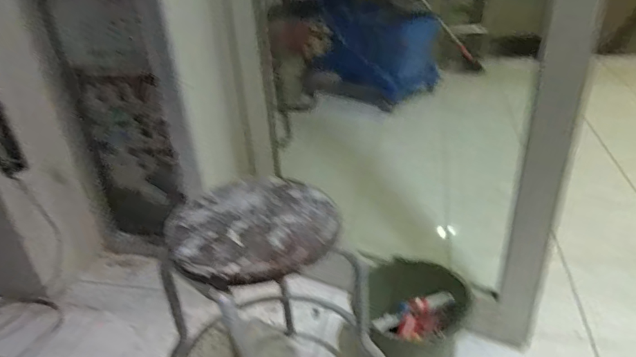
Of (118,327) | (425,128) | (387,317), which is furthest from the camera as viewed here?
(425,128)

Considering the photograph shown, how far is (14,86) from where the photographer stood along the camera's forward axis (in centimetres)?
109.1

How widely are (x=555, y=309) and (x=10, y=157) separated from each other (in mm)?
1361

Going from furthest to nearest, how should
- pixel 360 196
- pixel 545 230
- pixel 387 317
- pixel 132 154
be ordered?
pixel 360 196 > pixel 132 154 > pixel 387 317 > pixel 545 230

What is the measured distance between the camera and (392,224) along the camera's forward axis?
5.623 feet

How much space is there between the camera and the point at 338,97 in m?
2.31

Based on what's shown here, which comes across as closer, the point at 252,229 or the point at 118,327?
the point at 252,229

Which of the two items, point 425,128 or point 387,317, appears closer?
point 387,317

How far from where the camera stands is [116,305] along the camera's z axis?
120.2cm

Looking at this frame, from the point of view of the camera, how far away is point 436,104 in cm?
243.6

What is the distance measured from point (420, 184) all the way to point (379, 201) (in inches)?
6.17

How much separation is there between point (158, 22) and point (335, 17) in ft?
4.79

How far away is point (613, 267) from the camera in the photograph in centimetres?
118.6

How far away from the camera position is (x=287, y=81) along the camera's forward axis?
7.148 feet

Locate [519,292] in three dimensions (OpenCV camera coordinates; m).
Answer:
(0.418, 0.237, 0.967)

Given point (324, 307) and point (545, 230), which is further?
point (324, 307)

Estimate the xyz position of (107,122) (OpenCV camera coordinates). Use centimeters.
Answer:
(-59.6, -15.8, 128.9)

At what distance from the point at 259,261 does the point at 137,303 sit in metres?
0.76

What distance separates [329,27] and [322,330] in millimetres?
1565

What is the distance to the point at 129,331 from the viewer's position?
112.9 cm

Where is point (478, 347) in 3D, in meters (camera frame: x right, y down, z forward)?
(0.342, 0.362, 0.990)

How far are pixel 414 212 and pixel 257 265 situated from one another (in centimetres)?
117.1

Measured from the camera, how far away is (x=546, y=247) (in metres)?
0.91
